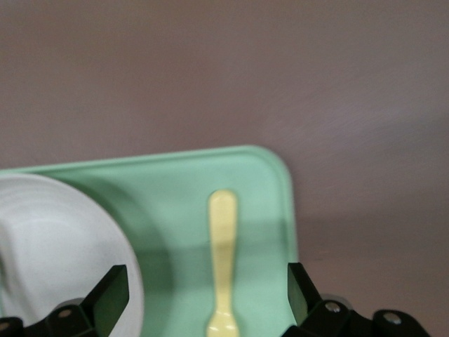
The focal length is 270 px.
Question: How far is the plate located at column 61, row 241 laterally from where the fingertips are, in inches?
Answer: 5.3 left

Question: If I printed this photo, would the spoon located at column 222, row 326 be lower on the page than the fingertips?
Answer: yes

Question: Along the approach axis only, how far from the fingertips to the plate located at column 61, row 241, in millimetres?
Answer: 74

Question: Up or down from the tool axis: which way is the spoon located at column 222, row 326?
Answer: down

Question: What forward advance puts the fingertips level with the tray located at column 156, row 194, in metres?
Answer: 0.073

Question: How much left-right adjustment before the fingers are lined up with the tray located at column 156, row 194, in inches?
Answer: 1.9 left

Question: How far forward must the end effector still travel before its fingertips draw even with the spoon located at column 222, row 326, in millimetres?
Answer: 56

